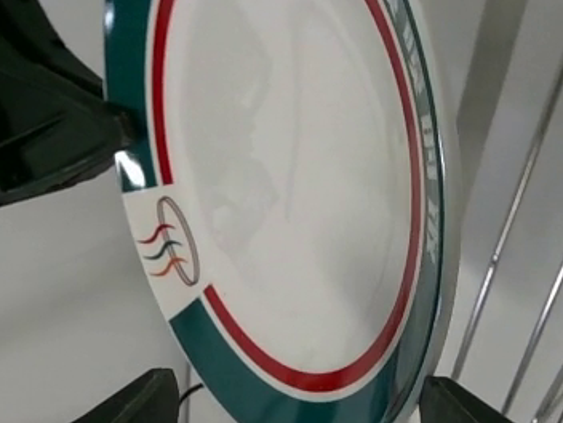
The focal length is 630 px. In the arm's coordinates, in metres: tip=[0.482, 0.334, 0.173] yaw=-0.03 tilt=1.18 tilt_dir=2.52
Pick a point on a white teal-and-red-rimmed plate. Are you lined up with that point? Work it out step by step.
White teal-and-red-rimmed plate: at (288, 191)
Spot straight below the gripper: (395, 364)
Error right in the picture ≈ -0.066 m
Error up in the picture ≈ 0.035 m
Picture right, in the arm's axes = (cos(yaw), sin(yaw)) = (cos(-0.03), sin(-0.03)) = (1.000, -0.030)
Picture up, in the arm's axes = (-sin(yaw), cos(yaw)) = (0.030, 1.000)
Move = error right * picture right + error up * picture up = -0.066 * (1.000, -0.030) + 0.035 * (0.030, 1.000) = (-0.065, 0.037) m
Target = tip + move = (0.482, 0.334) + (-0.065, 0.037) = (0.417, 0.371) m
Length of the move = sqrt((-0.065)^2 + 0.037^2) = 0.075 m
Lined up (within 0.02 m)? 0.075 >= 0.02, so no
